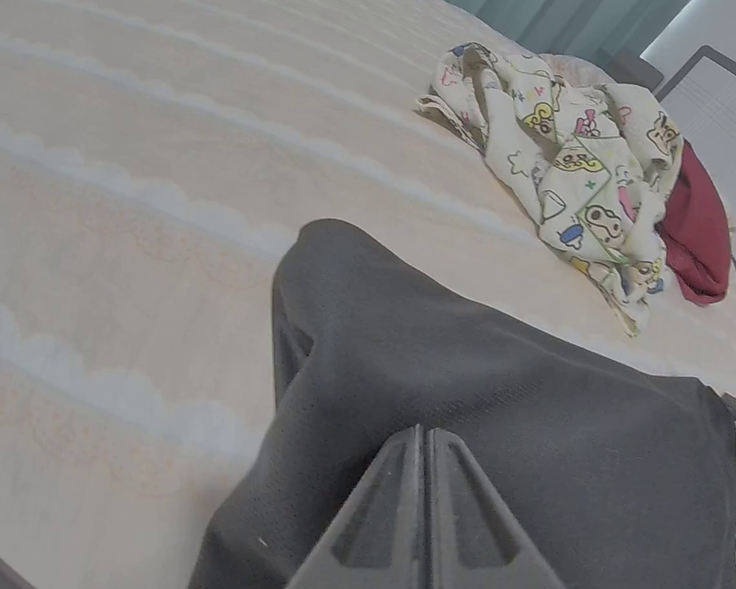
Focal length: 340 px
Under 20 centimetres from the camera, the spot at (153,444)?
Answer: Yep.
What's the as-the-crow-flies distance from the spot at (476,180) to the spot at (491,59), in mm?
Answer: 129 millimetres.
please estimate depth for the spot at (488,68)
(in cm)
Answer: 24.9 centimetres.
